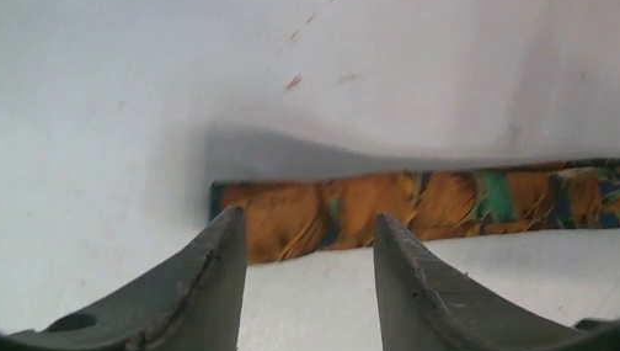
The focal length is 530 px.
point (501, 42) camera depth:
29.8 cm
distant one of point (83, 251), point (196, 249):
point (83, 251)
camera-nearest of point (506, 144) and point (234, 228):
point (234, 228)
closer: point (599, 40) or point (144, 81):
point (144, 81)
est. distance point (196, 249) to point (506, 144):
24.9 cm
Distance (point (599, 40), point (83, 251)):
33.0 cm
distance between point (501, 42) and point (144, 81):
20.0 cm
